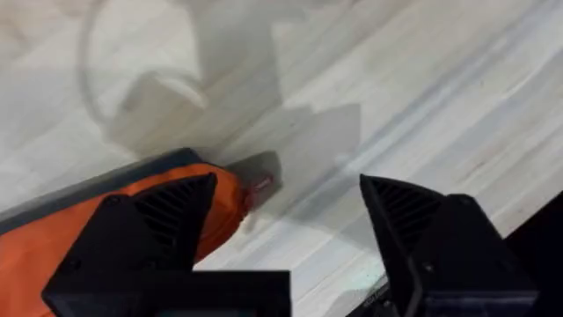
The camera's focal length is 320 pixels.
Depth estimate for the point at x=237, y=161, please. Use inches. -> 11.3 inches
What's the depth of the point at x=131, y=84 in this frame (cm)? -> 24.6 centimeters
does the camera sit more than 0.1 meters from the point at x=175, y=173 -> Yes
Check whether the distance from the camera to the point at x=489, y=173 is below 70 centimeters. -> Yes
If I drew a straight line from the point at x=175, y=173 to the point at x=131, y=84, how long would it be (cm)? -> 7.6 centimeters
